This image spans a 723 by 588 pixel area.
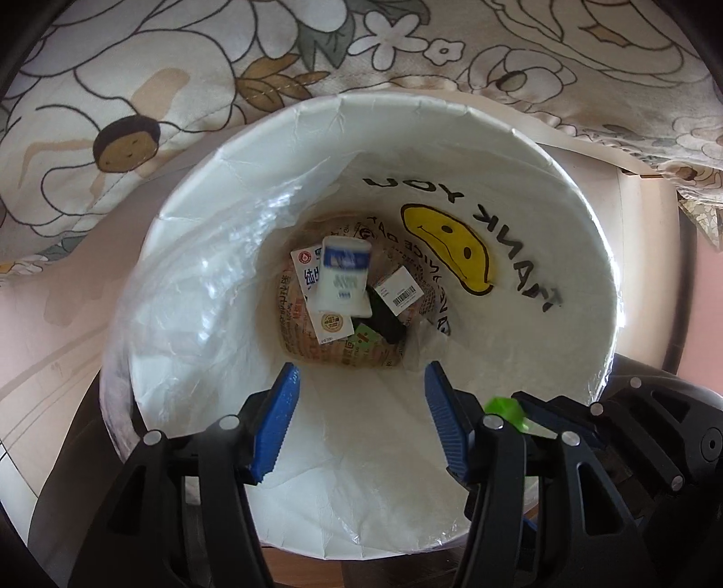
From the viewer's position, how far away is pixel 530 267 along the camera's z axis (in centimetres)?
16.5

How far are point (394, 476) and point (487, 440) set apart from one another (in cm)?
15.8

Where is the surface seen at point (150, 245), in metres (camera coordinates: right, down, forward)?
(-0.067, -0.017, 0.066)

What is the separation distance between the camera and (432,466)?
19.1 centimetres

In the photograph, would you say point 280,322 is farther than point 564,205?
Yes

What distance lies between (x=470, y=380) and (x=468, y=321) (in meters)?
0.06

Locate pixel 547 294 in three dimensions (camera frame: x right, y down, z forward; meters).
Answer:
(0.126, -0.004, 0.160)

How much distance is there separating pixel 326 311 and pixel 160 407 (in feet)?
0.80

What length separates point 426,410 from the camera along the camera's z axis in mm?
250

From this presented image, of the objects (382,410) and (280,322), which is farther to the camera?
(280,322)

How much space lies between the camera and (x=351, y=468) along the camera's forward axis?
199 millimetres

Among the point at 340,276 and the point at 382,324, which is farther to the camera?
the point at 382,324

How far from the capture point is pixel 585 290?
12.7 cm

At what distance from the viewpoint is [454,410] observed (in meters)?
0.08

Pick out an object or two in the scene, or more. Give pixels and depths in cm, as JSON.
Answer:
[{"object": "bin", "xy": [452, 109], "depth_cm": 7.4}, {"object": "cup", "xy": [341, 281], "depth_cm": 30.0}]

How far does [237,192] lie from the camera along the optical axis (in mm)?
82

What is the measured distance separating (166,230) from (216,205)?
19 millimetres

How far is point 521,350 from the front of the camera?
18.6 cm
